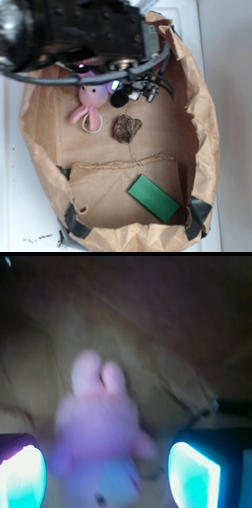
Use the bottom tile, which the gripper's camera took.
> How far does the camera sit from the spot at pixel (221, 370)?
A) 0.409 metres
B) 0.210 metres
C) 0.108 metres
C) 0.108 metres
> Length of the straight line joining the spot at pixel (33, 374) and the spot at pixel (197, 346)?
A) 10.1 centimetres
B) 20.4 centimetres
A) 10.1 centimetres
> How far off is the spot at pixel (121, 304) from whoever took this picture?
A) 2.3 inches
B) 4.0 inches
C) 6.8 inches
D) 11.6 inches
B) 4.0 inches
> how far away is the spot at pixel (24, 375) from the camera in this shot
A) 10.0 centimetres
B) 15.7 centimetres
A) 10.0 centimetres
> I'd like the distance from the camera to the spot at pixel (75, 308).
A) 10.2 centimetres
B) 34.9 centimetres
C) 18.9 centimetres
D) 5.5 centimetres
A) 10.2 centimetres
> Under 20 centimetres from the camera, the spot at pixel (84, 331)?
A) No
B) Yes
B) Yes
